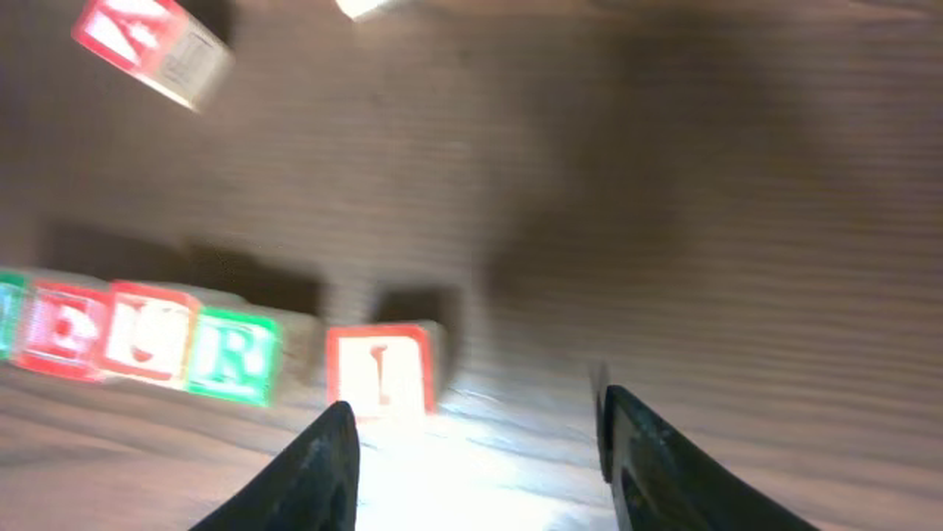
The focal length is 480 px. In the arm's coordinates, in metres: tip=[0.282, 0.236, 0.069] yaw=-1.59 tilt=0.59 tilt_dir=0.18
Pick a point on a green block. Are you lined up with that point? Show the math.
Green block: pixel (233, 353)
Going straight down, the gripper lands at: (494, 393)
Offset right in the image ≈ -0.080 m
Offset up in the image ≈ 0.014 m
Image right, in the arm's axes = (cos(yaw), sin(yaw)) = (cos(-1.59), sin(-1.59)) = (-0.019, -1.000)
Image up, in the arm's axes = (-sin(yaw), cos(yaw)) = (1.000, -0.019)
Move = offset right × image right + offset up × image up = -0.080 × (-0.019, -1.000) + 0.014 × (1.000, -0.019) = (0.016, 0.080) m
Target = tip + move = (0.282, 0.236) + (0.016, 0.080) = (0.298, 0.316) m
Distance to move = √(0.016² + 0.080²) = 0.082 m
Lined up (within 0.02 m)? 0.082 ≥ 0.02, so no
